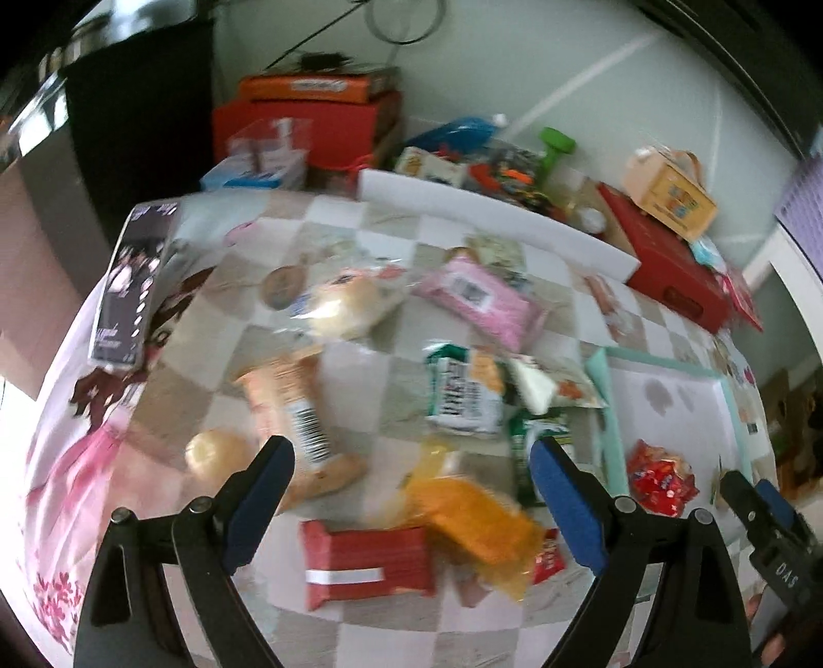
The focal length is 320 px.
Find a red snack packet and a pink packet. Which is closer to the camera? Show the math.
Red snack packet: at (347, 564), depth: about 14.3 cm
Pink packet: at (461, 286), depth: about 25.9 cm
Comparison: 14.3 < 25.9
Closer to the camera: red snack packet
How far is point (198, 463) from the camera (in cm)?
14.5
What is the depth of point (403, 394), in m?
0.233
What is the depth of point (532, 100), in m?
0.437
